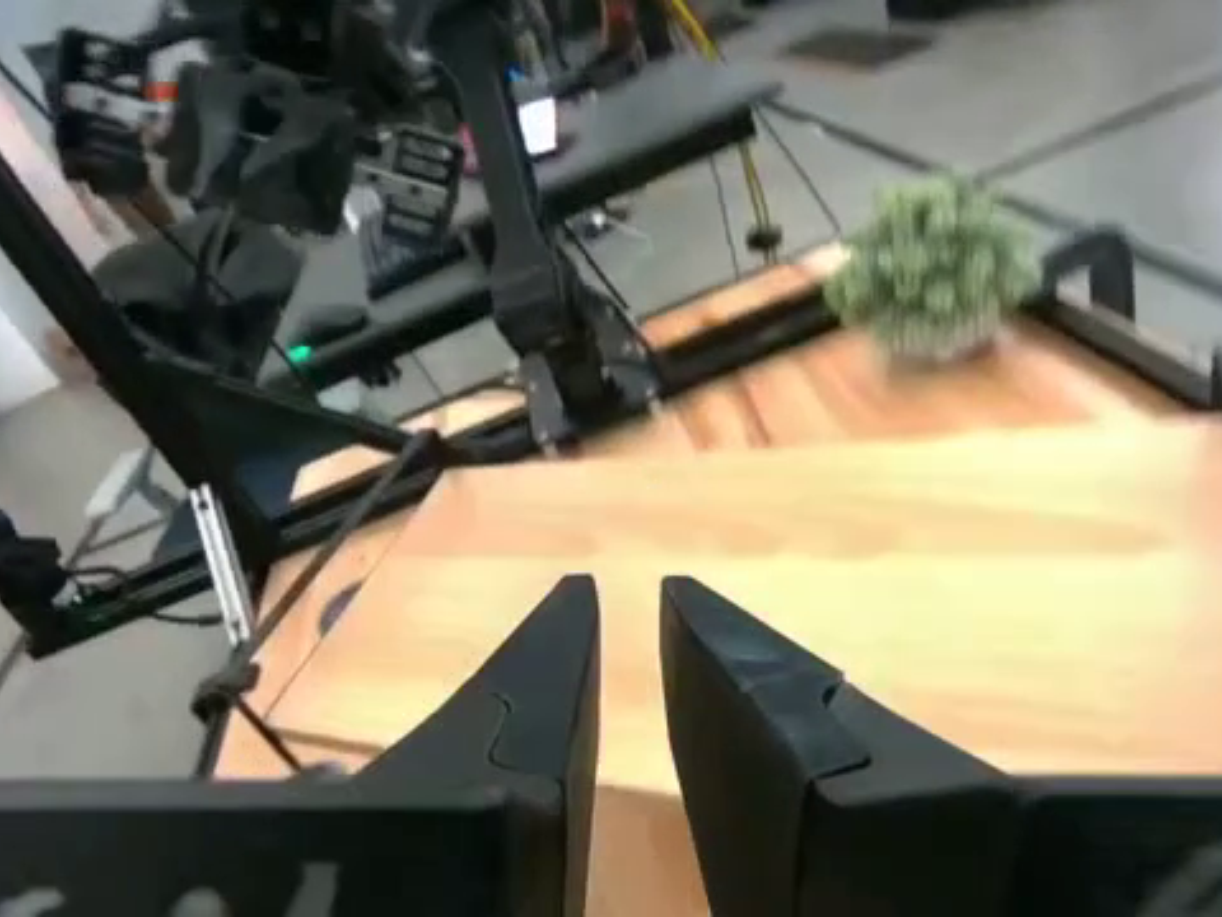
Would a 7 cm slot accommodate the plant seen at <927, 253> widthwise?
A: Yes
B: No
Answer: B: No
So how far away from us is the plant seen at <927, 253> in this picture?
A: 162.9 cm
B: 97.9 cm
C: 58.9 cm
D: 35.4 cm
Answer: C: 58.9 cm
